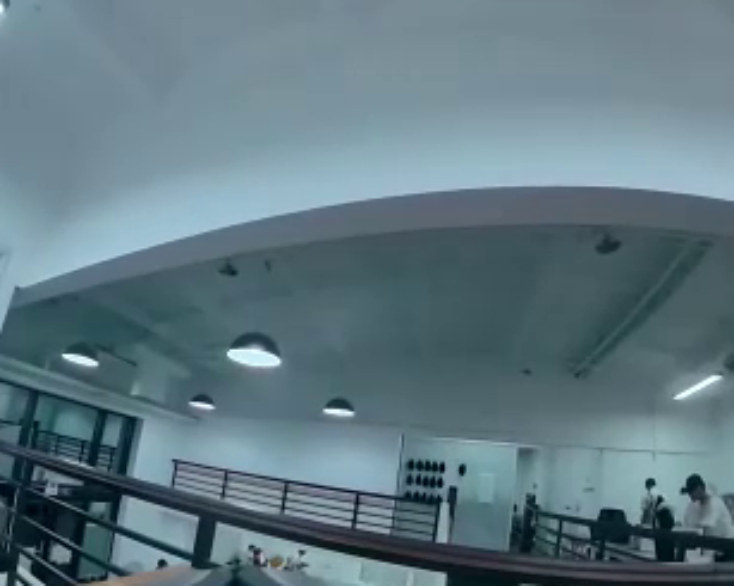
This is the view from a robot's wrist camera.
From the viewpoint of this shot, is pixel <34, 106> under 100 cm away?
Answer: no
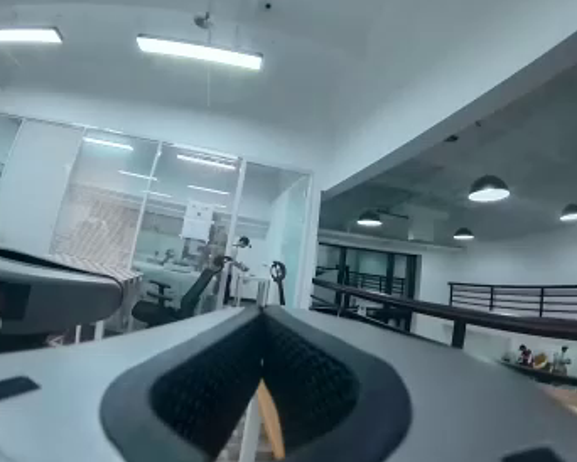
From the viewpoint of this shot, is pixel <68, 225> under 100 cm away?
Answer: no
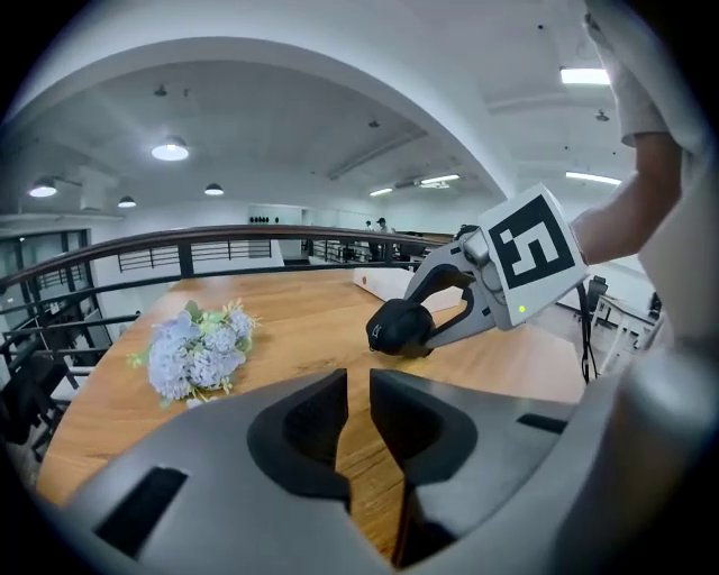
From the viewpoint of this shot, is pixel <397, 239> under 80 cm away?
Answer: no
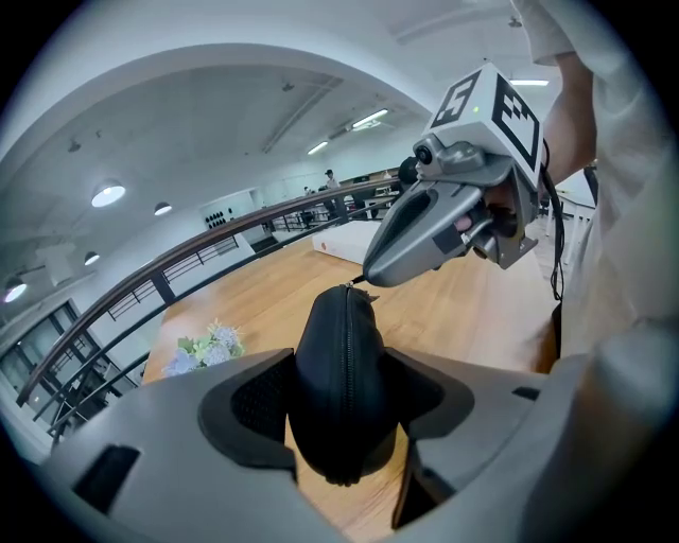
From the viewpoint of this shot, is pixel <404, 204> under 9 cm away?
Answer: no
